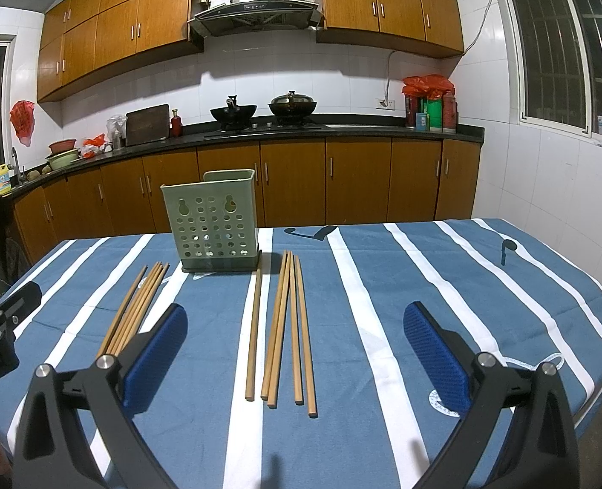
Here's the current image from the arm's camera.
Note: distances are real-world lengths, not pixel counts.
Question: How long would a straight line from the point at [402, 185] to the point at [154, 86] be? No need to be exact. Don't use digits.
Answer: two hundred seven centimetres

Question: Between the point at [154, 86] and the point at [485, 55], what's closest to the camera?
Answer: the point at [485, 55]

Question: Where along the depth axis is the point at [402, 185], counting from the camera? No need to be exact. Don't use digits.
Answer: one hundred fifty-eight centimetres

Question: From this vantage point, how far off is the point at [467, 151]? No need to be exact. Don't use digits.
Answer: one hundred forty-eight centimetres

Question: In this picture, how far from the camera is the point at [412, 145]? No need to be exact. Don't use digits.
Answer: one hundred forty-six centimetres

